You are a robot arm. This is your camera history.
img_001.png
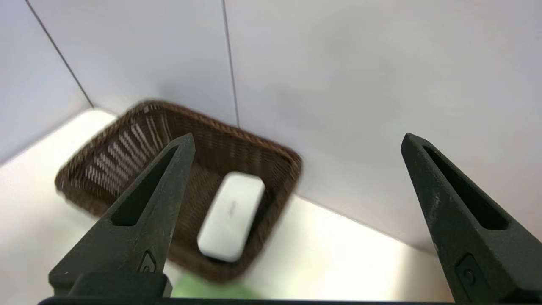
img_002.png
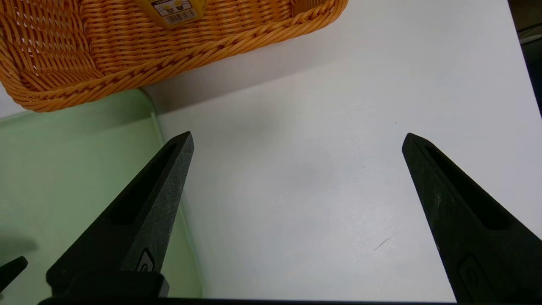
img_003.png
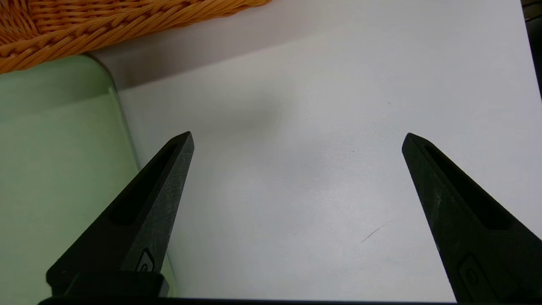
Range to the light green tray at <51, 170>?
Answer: approx. 26.3 cm
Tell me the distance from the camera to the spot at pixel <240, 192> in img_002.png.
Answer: approx. 30.5 cm
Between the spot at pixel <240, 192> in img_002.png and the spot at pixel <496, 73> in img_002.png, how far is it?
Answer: approx. 31.1 cm
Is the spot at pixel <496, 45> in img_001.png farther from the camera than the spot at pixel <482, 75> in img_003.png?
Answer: no
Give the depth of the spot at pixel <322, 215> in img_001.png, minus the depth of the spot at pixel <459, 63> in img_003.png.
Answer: 17.1 cm
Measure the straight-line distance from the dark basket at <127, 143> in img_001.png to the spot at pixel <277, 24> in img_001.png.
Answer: approx. 31.1 cm
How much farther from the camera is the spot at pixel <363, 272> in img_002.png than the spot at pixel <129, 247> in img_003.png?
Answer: 23.5 cm
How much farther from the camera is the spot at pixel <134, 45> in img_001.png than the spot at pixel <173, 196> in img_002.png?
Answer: 31.2 cm
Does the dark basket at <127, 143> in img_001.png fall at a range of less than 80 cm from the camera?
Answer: yes
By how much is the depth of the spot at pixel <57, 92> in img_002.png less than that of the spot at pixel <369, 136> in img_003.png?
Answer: 5.0 cm
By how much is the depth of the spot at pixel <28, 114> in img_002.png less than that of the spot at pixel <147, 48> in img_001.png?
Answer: 8.7 cm
